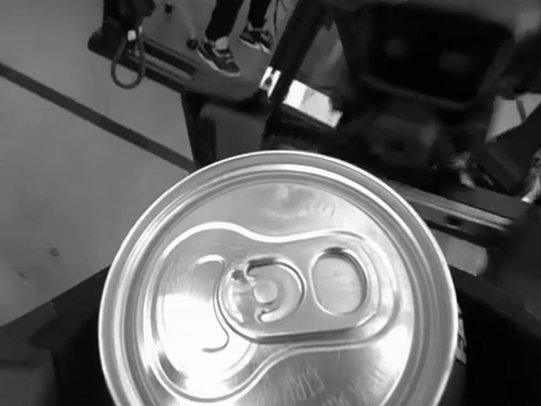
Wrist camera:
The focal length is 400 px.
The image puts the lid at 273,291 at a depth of 7.2 cm.
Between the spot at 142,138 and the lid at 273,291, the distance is 172.6 cm.
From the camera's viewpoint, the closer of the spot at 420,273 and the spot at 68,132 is the spot at 420,273.
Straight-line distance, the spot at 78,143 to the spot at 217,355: 167.9 cm.
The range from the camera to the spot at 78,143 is 154.6 cm.
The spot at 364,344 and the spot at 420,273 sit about 1.6 cm from each other.
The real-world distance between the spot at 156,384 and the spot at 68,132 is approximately 172.1 cm.
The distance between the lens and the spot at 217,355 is 6.7 cm.
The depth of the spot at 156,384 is 6.4 cm.
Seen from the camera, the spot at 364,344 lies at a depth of 6.8 cm.
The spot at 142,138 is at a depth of 168.2 cm.
